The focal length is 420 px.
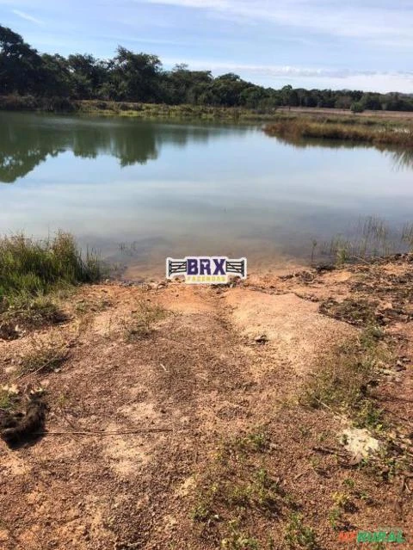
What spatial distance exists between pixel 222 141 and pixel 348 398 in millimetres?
20947

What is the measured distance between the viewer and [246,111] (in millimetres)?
43656

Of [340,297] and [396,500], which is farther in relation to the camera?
[340,297]

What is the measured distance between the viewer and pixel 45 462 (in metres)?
2.22

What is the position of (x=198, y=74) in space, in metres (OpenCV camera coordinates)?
(-1.11, -27.33, 57.75)

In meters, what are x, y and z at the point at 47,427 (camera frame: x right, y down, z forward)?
(-0.93, 0.89, 2.47)

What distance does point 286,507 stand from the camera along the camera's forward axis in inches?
78.5

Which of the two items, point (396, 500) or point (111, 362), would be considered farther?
point (111, 362)

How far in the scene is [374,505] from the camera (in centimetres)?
201

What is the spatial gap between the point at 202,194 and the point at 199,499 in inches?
350

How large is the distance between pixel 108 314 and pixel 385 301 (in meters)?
2.84

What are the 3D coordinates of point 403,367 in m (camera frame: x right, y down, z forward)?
(1.47, 0.69, 3.15)

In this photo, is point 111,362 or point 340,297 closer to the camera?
point 111,362

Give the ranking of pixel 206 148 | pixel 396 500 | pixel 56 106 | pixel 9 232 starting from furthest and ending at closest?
1. pixel 56 106
2. pixel 206 148
3. pixel 9 232
4. pixel 396 500

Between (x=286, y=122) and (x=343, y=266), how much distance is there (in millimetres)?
24438

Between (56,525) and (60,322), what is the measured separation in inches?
87.1

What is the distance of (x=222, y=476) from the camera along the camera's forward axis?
214 centimetres

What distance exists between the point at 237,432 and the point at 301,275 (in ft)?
11.6

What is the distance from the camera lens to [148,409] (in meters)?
2.64

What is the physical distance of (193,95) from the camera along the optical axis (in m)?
50.2

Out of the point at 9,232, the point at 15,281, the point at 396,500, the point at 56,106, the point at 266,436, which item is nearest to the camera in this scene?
the point at 396,500

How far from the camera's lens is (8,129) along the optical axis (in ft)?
67.0

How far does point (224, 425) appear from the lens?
2.51m
